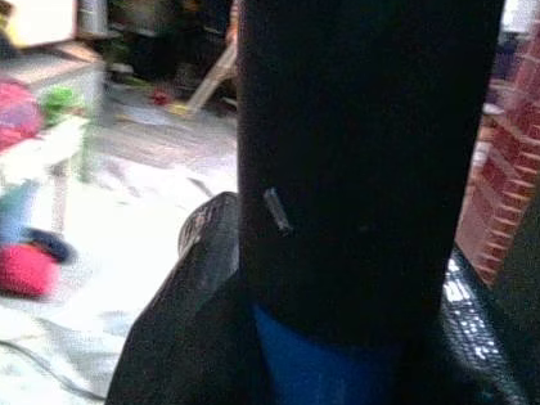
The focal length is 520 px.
farther item, the spot at pixel <491, 306> vs the spot at pixel <61, 369>: spot at pixel <61, 369>
the spot at pixel <73, 356> to the spot at pixel <163, 297> dist (centimeters): 128
true distance the spot at pixel <491, 306> to the spot at pixel <61, 369> (centimeters): 127
nearer the camera, the spot at pixel <512, 122> or the spot at pixel <500, 361>: spot at pixel <500, 361>
distance between the spot at pixel <500, 361> and the spot at pixel <512, 122> (centimeters): 74
the spot at pixel <73, 356>/the spot at pixel <163, 297> closer to camera: spot at pixel <163, 297>
the spot at pixel <523, 97> range from camera (centimeters): 70
